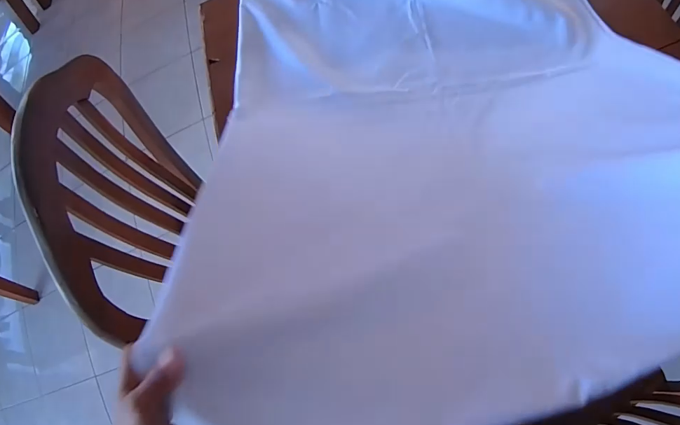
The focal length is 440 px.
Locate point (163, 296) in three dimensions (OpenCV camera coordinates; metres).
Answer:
(-0.146, 0.069, 0.327)

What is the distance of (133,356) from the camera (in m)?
0.27

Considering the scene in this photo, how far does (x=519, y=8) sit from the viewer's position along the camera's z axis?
2.316 feet

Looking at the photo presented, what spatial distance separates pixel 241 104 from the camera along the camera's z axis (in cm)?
72.4

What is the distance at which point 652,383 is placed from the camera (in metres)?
0.72

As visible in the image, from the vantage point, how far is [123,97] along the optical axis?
0.67 metres

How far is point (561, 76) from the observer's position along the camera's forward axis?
0.65 metres

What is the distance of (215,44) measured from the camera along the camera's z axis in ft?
2.62

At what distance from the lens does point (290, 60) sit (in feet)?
2.44

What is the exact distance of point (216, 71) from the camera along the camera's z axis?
781 mm
